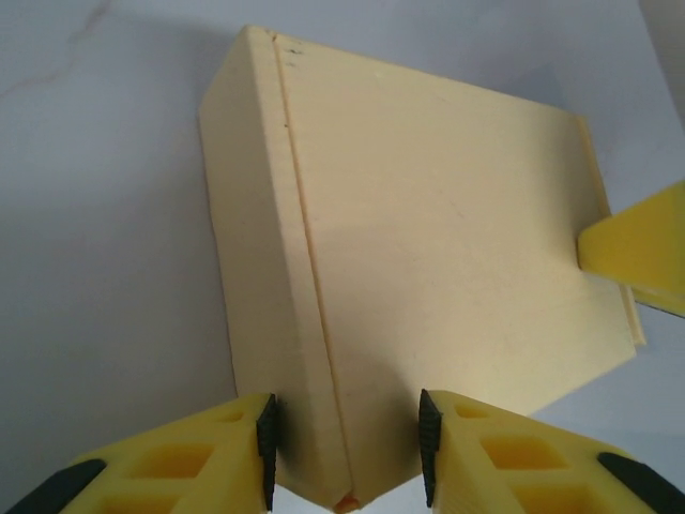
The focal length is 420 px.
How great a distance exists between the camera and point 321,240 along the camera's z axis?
0.294ft

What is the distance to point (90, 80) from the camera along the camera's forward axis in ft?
0.353

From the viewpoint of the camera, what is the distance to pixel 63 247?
3.80 inches

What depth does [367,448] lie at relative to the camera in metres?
0.084

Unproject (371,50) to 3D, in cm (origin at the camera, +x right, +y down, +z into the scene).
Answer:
(1.2, -8.5, 17.3)

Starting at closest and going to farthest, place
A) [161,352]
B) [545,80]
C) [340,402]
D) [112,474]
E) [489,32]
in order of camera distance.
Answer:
[112,474], [340,402], [161,352], [489,32], [545,80]

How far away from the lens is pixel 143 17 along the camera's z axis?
120 millimetres

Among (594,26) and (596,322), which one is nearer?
(596,322)

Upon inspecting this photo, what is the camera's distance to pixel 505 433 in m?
0.071

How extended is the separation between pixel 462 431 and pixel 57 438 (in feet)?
0.274

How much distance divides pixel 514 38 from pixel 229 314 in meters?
0.240

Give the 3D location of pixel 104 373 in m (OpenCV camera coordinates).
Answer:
(-0.055, 0.027, 0.096)

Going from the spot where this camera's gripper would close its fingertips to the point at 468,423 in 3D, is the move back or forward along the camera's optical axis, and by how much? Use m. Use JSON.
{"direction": "back", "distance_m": 0.019}

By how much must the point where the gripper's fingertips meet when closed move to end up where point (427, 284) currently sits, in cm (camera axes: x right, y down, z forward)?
(1.9, -2.8, 1.2)

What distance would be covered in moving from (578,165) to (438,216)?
0.090m

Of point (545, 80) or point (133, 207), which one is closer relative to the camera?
point (133, 207)

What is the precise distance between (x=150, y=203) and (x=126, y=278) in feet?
0.068

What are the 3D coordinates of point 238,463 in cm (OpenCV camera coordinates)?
(-1.6, 3.2, 6.4)

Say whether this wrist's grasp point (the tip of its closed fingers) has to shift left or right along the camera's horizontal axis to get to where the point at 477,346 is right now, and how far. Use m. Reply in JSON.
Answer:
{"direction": "right", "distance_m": 0.034}

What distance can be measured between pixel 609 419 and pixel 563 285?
128 mm

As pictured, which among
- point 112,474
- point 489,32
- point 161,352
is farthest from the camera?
point 489,32

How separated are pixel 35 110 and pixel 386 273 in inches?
3.62

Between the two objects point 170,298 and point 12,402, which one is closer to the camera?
point 12,402

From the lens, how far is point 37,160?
3.83 inches

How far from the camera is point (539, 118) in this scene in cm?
15.5

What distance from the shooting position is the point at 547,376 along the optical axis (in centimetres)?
12.8

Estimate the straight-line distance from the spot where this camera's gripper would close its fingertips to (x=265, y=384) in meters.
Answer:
0.020
